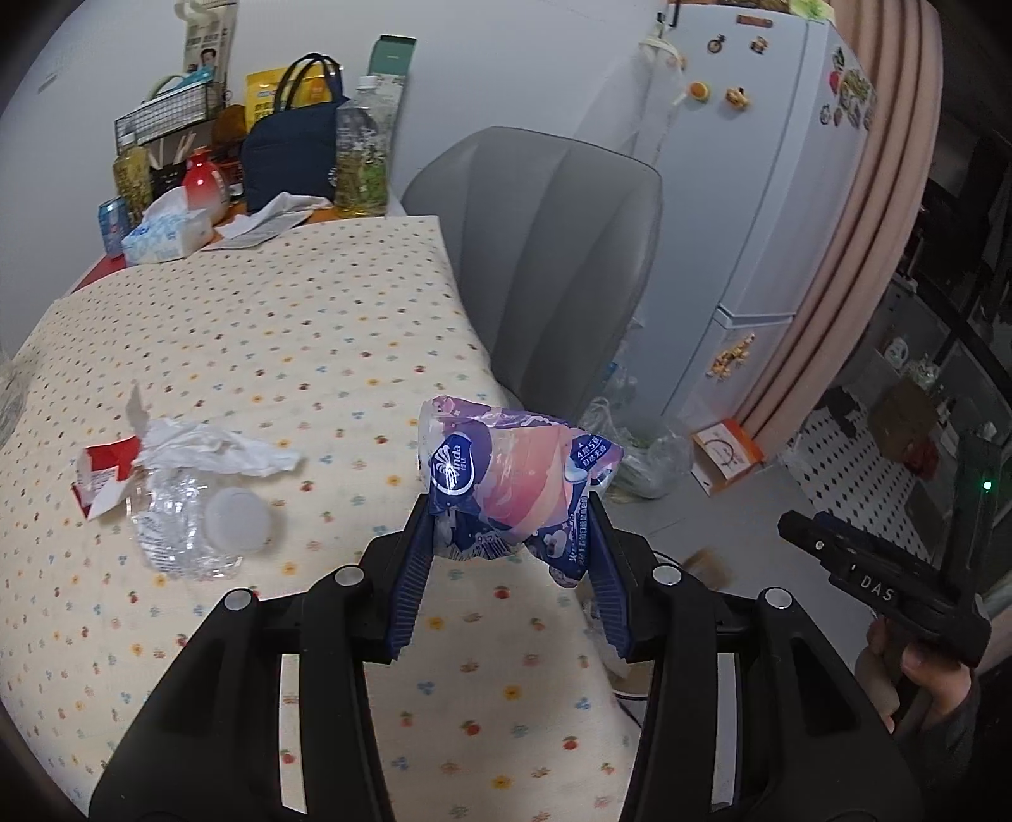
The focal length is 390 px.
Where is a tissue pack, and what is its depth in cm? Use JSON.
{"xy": [507, 478], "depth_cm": 11.5}
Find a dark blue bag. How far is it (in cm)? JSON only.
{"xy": [290, 149], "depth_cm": 45.5}
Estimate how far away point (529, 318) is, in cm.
66.1
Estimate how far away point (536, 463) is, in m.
0.119
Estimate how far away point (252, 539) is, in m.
0.143
